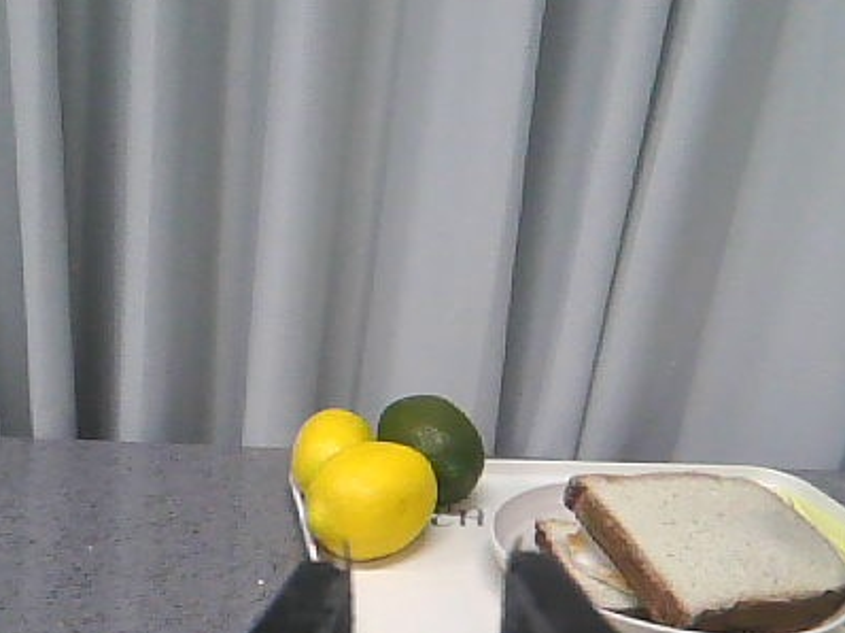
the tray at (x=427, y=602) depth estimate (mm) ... 552
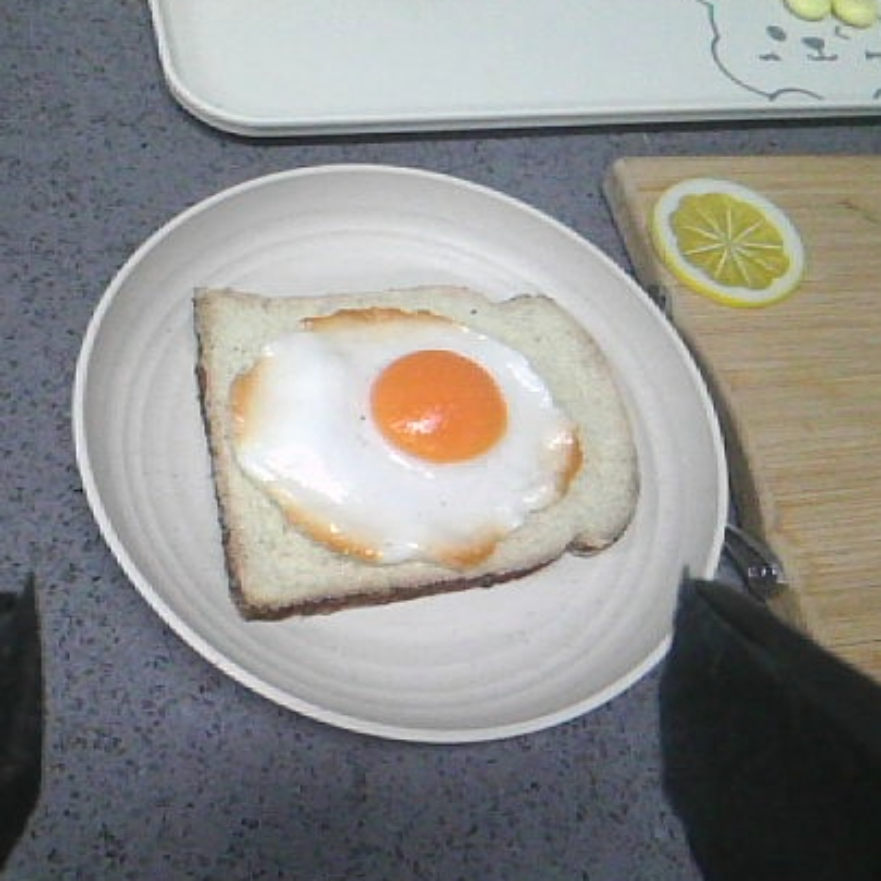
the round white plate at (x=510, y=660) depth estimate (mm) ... 306
